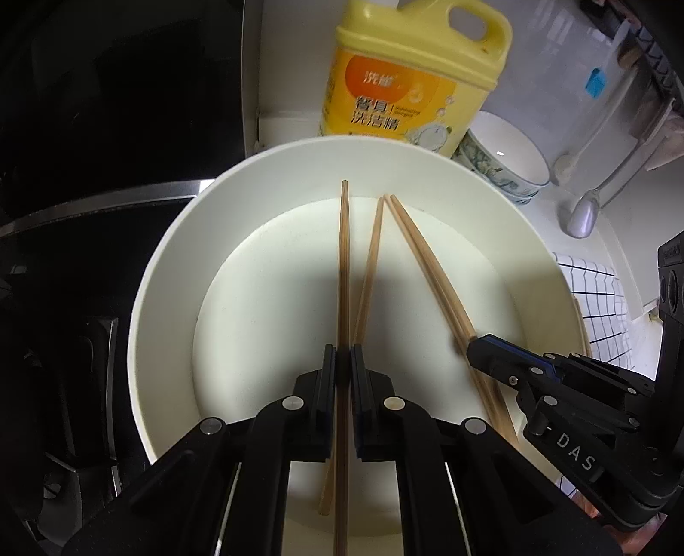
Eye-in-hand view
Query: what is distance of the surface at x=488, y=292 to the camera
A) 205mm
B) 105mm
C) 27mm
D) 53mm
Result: A)
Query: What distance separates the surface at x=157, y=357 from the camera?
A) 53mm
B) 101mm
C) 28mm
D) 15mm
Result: B)
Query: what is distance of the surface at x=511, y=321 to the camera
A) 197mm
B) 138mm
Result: A)
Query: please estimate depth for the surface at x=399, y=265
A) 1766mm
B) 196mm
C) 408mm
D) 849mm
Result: B)
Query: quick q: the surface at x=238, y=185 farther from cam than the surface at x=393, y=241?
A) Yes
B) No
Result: B)
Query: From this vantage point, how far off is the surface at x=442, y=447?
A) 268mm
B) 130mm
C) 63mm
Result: C)
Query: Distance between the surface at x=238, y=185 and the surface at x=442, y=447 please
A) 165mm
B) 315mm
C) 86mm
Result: A)
